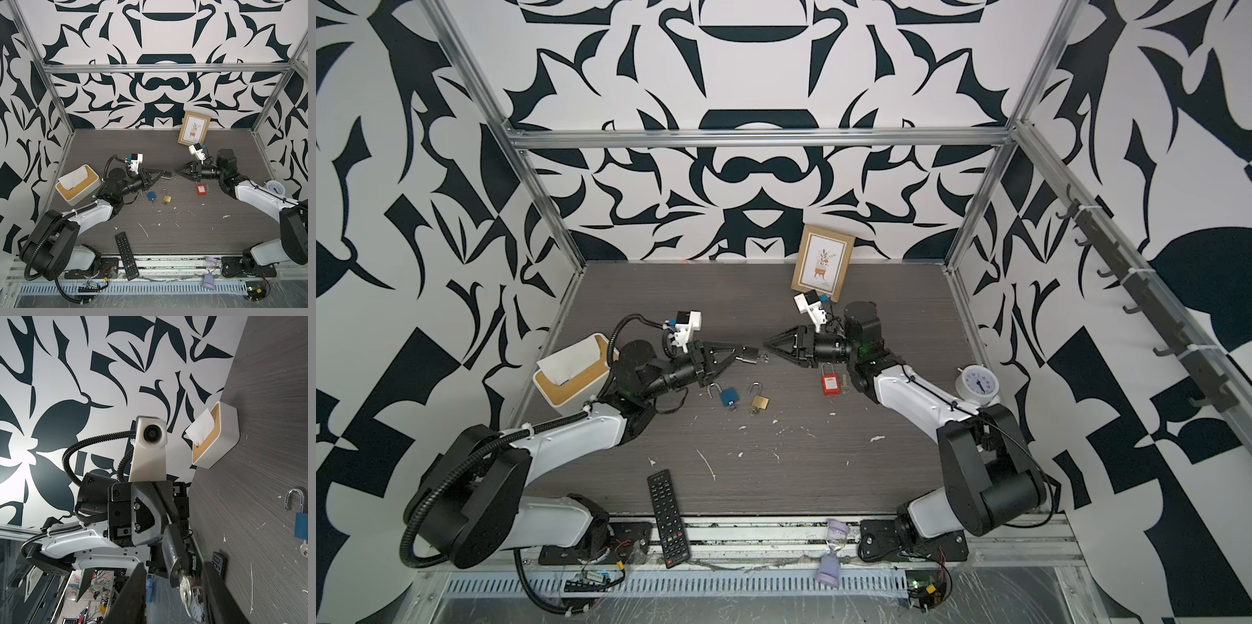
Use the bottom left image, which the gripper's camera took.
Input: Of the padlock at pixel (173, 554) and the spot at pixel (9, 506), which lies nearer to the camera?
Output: padlock at pixel (173, 554)
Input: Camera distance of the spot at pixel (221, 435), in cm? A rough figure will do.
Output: 43
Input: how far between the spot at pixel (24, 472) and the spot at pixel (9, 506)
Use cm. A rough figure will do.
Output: 16
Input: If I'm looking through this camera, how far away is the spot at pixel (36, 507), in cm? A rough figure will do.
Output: 77
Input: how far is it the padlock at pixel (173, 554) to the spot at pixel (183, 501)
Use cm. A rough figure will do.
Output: 11
